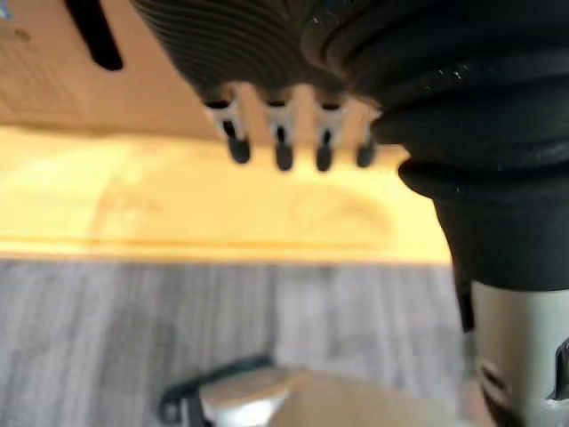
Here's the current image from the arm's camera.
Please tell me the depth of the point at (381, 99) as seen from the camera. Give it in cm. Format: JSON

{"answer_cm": 6.3}

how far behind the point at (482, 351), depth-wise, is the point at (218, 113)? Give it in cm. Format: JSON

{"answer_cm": 5.2}

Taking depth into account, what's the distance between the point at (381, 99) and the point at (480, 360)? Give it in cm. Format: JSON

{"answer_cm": 7.2}

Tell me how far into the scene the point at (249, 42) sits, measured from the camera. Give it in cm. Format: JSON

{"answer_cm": 7.8}

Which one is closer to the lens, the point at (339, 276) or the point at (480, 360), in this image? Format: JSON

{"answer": "point at (480, 360)"}

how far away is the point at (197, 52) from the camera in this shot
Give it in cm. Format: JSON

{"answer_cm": 8.2}

